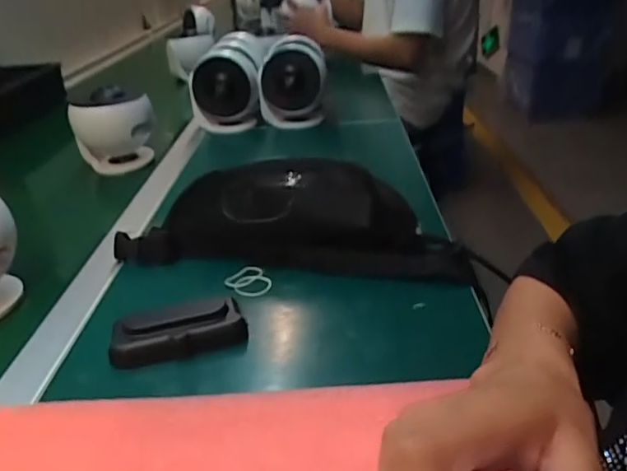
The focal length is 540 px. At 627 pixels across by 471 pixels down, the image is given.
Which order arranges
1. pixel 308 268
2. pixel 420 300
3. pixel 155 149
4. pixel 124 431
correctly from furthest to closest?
pixel 155 149, pixel 308 268, pixel 420 300, pixel 124 431

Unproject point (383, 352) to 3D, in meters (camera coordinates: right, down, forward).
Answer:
(0.057, 0.094, 0.438)

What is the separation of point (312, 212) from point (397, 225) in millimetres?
83

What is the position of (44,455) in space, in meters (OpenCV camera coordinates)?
(-0.171, 0.140, 0.344)

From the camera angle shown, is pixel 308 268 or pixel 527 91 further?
pixel 527 91

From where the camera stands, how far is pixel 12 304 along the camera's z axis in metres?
0.529

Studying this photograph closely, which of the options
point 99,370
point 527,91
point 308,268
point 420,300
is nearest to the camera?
point 99,370

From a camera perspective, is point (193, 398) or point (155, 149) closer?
point (193, 398)

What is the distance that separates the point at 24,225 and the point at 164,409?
1125 millimetres

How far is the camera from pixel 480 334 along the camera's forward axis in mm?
443

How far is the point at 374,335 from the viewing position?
1.478 feet

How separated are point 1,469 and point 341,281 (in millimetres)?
307

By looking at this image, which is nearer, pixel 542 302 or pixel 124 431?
pixel 542 302

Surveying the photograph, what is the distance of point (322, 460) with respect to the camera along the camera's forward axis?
0.333 metres

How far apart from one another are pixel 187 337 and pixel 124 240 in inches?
7.28

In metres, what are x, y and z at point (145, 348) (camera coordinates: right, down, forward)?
(-0.134, 0.090, 0.429)

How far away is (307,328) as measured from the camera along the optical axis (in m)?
0.461

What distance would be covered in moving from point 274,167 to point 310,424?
28.4 centimetres

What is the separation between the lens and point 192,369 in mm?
444

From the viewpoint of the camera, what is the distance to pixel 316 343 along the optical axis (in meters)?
0.450

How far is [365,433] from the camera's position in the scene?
0.345m

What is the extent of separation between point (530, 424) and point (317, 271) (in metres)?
0.364

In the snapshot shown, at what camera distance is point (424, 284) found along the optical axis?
0.503 metres
